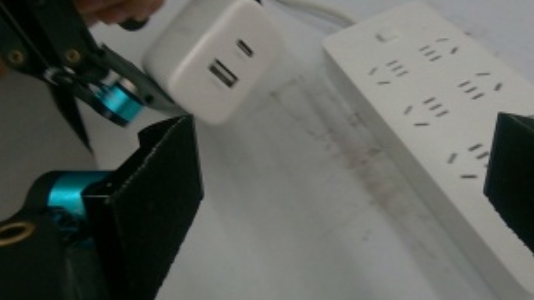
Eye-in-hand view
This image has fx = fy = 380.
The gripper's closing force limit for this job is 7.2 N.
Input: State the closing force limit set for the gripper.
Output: 7.2 N
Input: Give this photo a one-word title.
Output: Charging
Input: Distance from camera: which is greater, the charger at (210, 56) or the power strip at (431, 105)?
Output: the power strip
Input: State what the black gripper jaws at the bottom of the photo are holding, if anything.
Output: Nothing
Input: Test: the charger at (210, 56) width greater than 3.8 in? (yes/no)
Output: no
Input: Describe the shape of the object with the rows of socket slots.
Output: Long and rectangular
